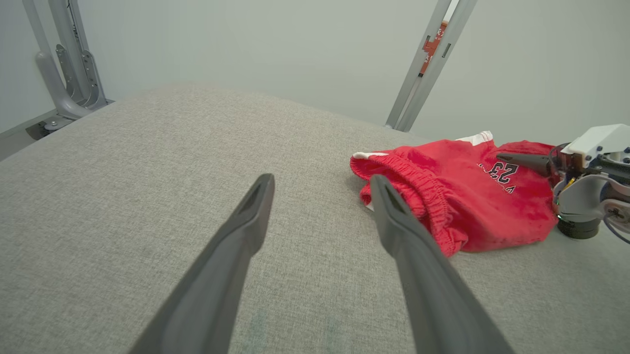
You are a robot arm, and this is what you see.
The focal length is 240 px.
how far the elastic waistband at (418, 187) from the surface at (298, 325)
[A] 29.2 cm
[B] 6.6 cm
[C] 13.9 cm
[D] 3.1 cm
C
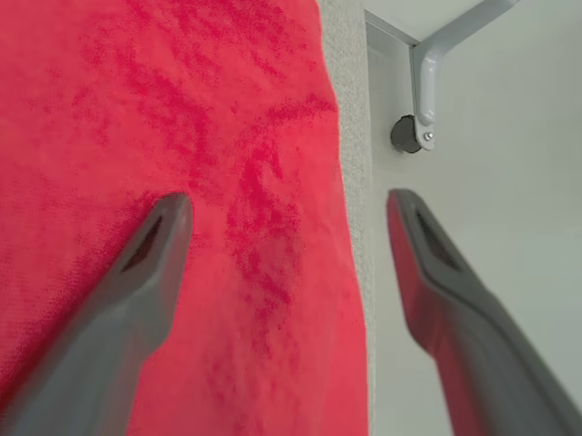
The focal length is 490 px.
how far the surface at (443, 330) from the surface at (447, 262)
1.3 cm.
